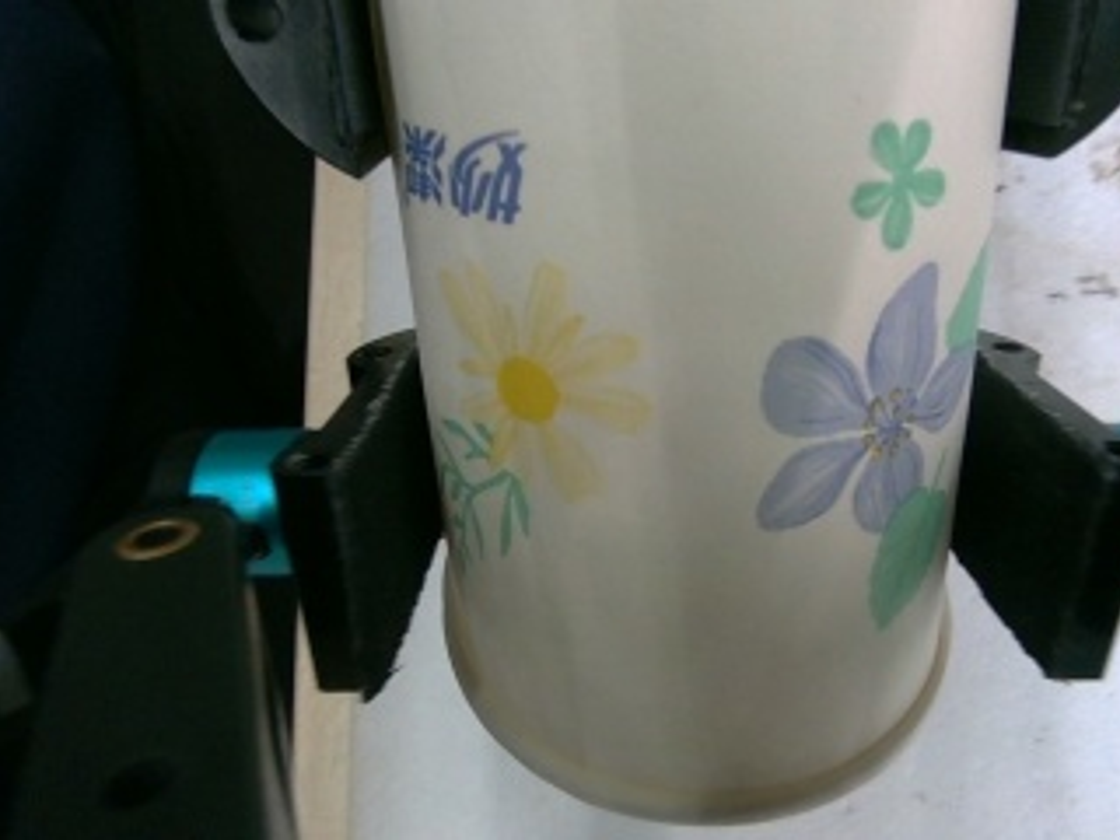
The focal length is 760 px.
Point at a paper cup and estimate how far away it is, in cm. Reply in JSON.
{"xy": [698, 166], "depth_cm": 6.1}
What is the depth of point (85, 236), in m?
0.23
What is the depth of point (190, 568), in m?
0.06
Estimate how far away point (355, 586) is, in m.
0.07
